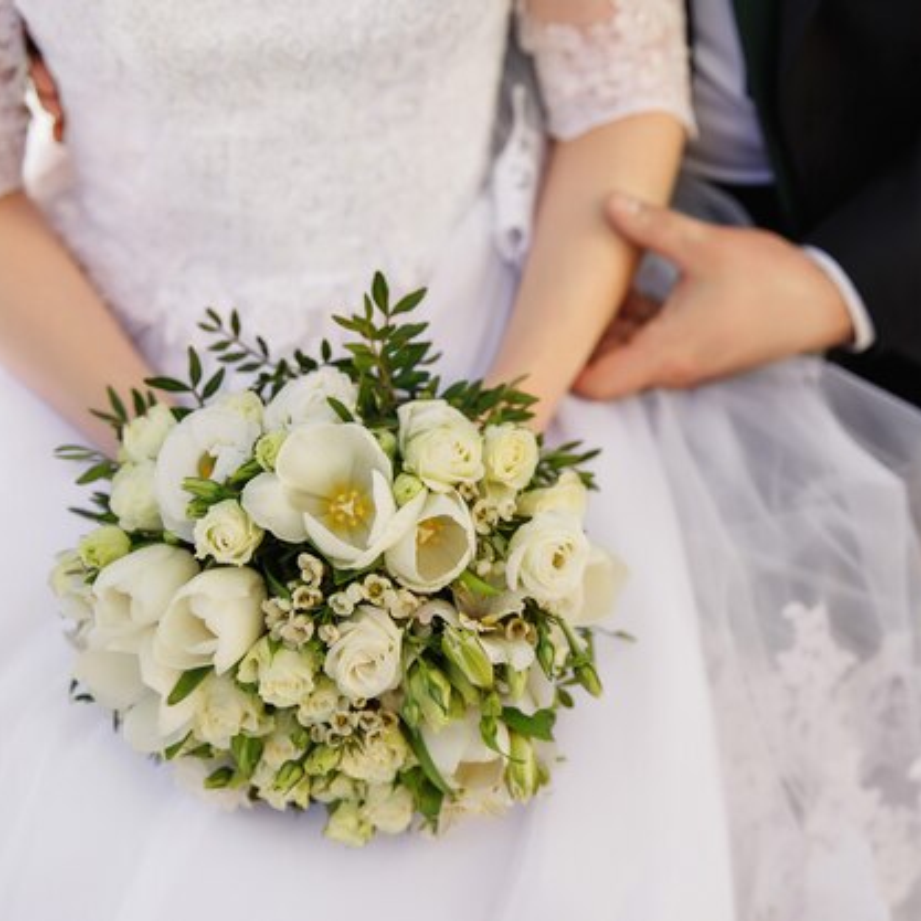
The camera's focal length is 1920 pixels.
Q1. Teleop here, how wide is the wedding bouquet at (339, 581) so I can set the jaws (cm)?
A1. Approximately 26.0 centimetres.

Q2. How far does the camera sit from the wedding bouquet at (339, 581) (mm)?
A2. Around 832 millimetres.

